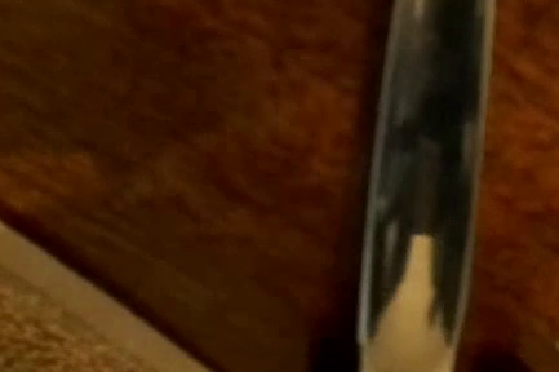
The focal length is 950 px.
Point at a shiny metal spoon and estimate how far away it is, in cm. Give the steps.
Position in the image: (435, 76)
Endpoints: (376, 131), (482, 141)
Apparent span = √((482 - 376)² + (141 - 131)²) = 106 px
True span ≈ 1.5 cm
Depth = focal length · true span / apparent span = 950 · 1.5 / 106 = 13.4 cm
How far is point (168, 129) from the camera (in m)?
0.14
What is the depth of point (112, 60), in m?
0.14
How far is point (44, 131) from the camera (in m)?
0.14
